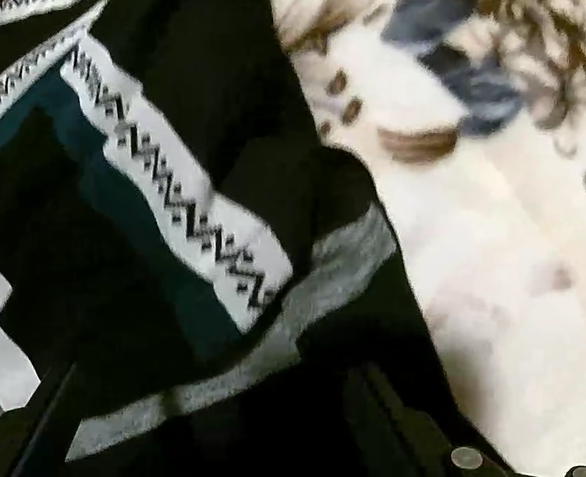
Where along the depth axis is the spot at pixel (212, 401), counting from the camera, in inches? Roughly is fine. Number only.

7

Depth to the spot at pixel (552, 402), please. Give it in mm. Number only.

147

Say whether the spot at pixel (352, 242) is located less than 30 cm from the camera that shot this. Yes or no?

Yes

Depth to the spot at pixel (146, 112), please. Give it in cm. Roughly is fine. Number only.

17

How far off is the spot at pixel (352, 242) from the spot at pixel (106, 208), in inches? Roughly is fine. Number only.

4

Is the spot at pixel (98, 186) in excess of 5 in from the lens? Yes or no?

Yes

